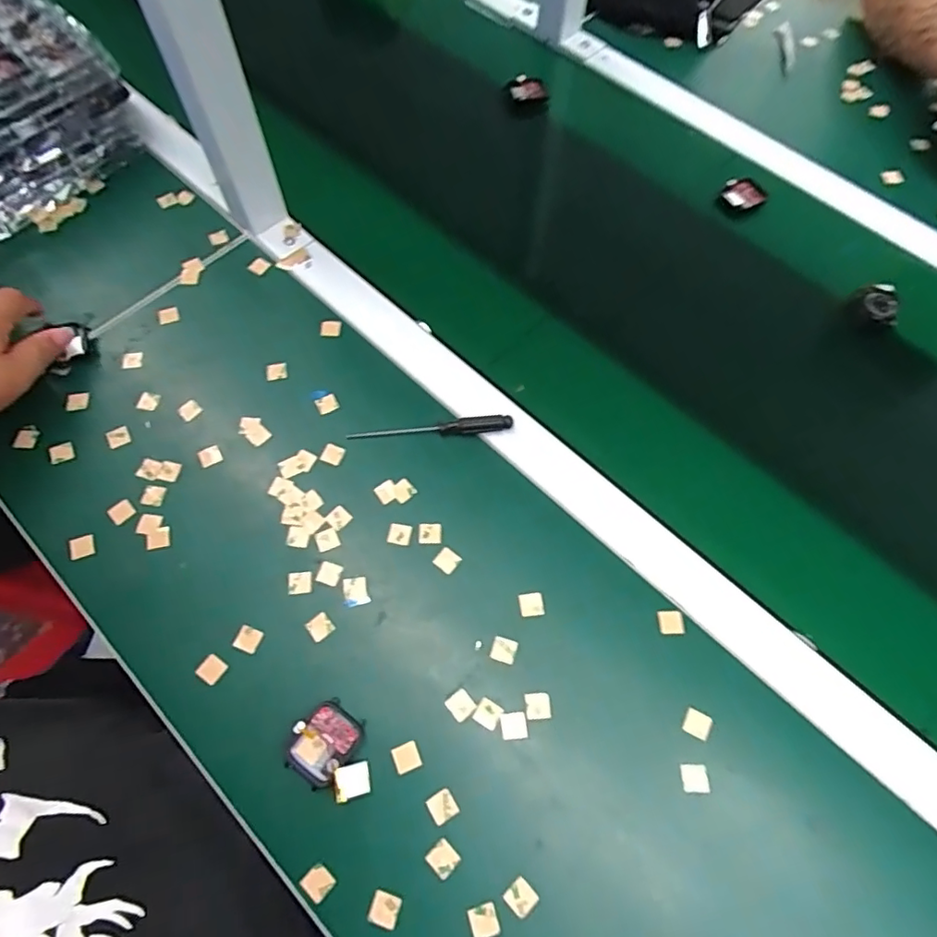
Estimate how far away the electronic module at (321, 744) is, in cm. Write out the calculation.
Opposite edges: (350, 714), (297, 772)
Physical span parallel to the image plane ≈ 5.1 cm
Apparent span = √((350 − 297)² + (772 − 714)²) = 79 px
Focal length ≈ 570 px
Distance from the camera = focal length × physical span ÷ apparent span = 570 × 5.1 ÷ 79 = 36.8 cm
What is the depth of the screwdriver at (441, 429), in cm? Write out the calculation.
Opposite edges: (348, 439), (513, 422)
Physical span parallel to the image plane ≈ 13.4 cm
Apparent span = √((513 − 348)² + (439 − 422)²) = 166 px
Distance from the camera = focal length × physical span ÷ apparent span = 570 × 13.4 ÷ 166 = 46.0 cm
